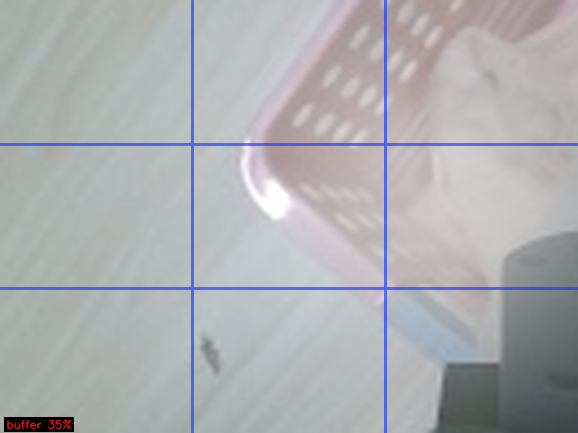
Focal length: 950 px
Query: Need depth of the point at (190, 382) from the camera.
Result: Around 0.395 meters.
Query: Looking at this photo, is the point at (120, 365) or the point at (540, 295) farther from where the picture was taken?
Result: The point at (120, 365).
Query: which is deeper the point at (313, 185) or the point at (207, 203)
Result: The point at (207, 203).
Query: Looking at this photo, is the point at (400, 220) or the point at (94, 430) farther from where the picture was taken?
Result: The point at (94, 430).
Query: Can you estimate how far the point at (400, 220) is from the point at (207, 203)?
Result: Around 0.085 meters.
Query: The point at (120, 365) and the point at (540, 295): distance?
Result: Around 0.325 meters.
